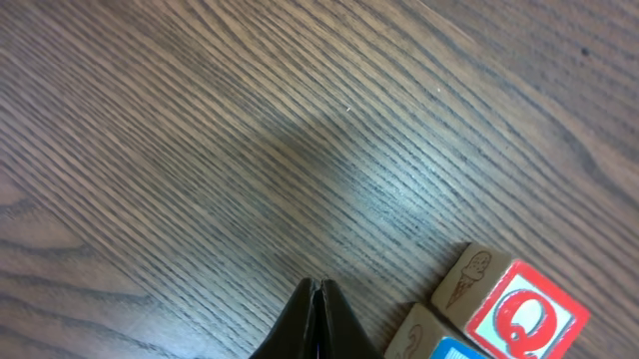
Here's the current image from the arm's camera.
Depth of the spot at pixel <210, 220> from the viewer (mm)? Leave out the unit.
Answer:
131
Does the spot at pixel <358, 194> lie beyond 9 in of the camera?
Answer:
no
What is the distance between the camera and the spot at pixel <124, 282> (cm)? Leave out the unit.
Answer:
13.0
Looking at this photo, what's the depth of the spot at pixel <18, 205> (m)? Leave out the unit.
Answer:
0.131
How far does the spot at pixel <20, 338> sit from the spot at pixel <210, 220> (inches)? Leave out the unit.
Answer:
3.5
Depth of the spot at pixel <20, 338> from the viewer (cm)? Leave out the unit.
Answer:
13.0
